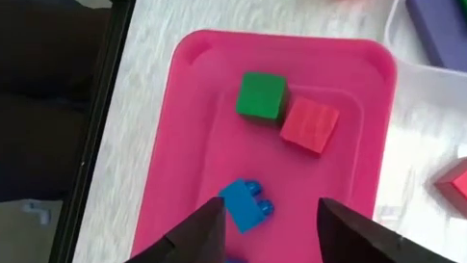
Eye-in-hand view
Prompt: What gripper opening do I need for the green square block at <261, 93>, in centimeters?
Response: 3.2cm, roughly.

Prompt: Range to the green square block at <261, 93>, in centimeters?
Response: 21.3cm.

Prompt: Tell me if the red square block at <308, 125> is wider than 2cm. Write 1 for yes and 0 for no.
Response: 1

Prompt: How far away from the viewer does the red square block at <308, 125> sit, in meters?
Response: I'd say 0.207m.

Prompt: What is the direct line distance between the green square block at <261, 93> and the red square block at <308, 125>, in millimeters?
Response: Around 38mm.

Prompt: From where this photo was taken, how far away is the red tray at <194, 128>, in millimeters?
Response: The depth is 233mm.

